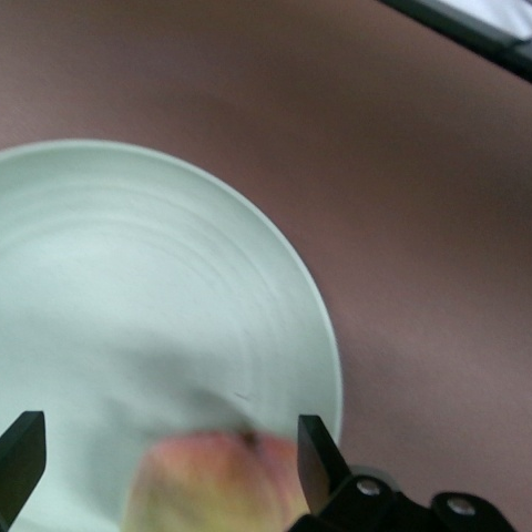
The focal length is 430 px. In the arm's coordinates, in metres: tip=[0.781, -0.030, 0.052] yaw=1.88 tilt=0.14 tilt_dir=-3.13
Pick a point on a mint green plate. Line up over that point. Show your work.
Mint green plate: pixel (91, 283)
Spot straight below the gripper: (176, 391)
Gap right in the image ≈ -0.041 m
Gap up in the image ≈ 0.054 m
Image right, in the arm's axes = (cos(yaw), sin(yaw)) = (cos(1.88), sin(1.88)) = (-0.304, 0.953)
Image up, in the arm's axes = (-sin(yaw), cos(yaw)) = (-0.953, -0.304)
Move = gap right · image right + gap up · image up = -0.041 · (-0.304, 0.953) + 0.054 · (-0.953, -0.304) = (-0.039, -0.055) m
Goal = tip + move = (0.781, -0.030) + (-0.039, -0.055) = (0.742, -0.085) m
Length of the move = √((-0.039)² + (-0.055)²) = 0.067 m
Lined up already (within 0.02 m)? 0.067 ≥ 0.02, so no
